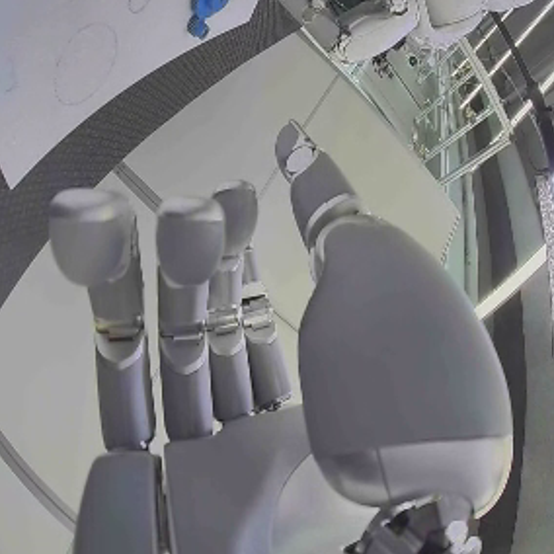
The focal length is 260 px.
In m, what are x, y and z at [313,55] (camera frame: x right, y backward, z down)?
(0.157, -1.039, -0.828)

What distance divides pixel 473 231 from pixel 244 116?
196.0 centimetres

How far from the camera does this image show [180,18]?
22.0cm

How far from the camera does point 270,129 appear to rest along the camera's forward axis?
107.6cm

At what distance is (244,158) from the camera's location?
42.81 inches

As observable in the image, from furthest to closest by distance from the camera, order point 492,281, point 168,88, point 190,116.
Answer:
1. point 492,281
2. point 190,116
3. point 168,88

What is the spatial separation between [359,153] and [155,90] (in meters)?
1.007

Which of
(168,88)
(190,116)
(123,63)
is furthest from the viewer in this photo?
(190,116)

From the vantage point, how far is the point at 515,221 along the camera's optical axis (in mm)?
1572

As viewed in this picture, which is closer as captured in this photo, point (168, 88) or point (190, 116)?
point (168, 88)

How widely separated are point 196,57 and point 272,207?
765mm

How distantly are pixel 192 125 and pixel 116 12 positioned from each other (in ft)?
3.295

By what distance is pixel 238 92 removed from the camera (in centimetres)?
104.6

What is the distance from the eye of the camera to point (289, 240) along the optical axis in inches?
44.27

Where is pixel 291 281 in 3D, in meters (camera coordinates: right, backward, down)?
(0.065, -1.171, 0.018)

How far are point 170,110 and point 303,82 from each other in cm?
89.7

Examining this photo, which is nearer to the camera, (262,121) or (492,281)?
(262,121)

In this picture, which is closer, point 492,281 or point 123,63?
point 123,63

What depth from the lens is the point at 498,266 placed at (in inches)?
64.01

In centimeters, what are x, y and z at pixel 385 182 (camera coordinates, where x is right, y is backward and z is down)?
(50.1, -111.2, -34.9)

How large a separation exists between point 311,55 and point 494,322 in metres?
1.907

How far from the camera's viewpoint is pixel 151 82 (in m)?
0.267

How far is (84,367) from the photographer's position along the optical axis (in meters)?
0.759
